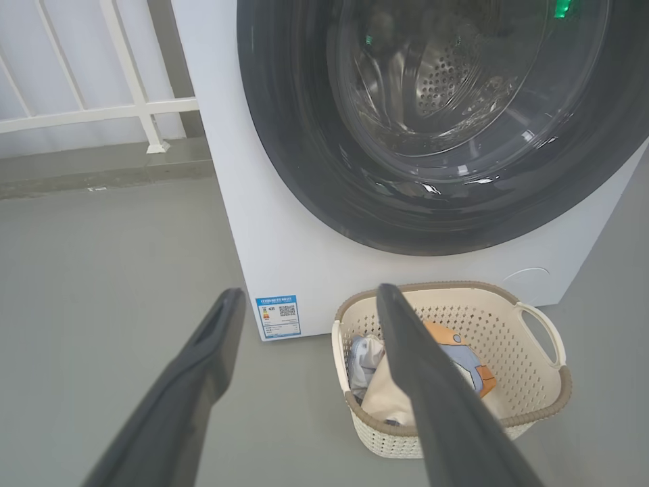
**what depth is point column 464, row 223 at
Use cm.**
42.9 cm

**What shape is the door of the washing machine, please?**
Round

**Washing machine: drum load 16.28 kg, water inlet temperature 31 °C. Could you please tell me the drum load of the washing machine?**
16.28 kg

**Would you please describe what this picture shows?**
A gripper's two dark fingers reach toward a white front-loading washing machine with a basket of clothes in front of it on a grey floor, and a white railing stands at the upper left.

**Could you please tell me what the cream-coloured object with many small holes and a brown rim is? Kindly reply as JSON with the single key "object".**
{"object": "laundry basket"}

**Using depth, how far is the basket at pixel column 536, row 378 from point column 464, row 223 (cm)?**
22.7 cm

**From where this photo was taken, how far away is point column 145, row 117 (cm)?**
102.3 cm

**Need depth of the basket at pixel column 536, row 378 from the camera. Use cm.**
44.2 cm

